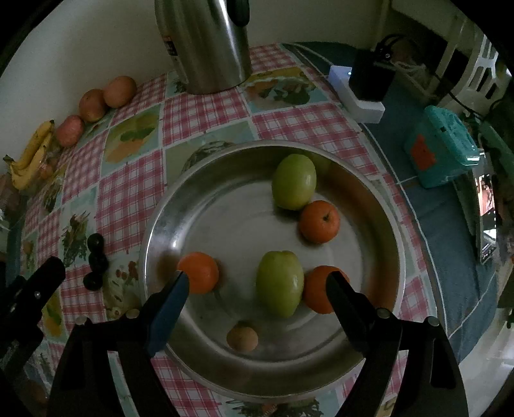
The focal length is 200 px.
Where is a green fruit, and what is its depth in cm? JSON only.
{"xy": [279, 283], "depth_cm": 13.7}
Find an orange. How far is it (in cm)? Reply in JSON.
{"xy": [200, 268], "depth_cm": 15.2}
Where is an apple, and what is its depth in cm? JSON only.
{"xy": [293, 184], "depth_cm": 16.0}
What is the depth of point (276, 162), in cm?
18.7
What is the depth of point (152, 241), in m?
0.162
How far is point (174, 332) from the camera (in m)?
0.143
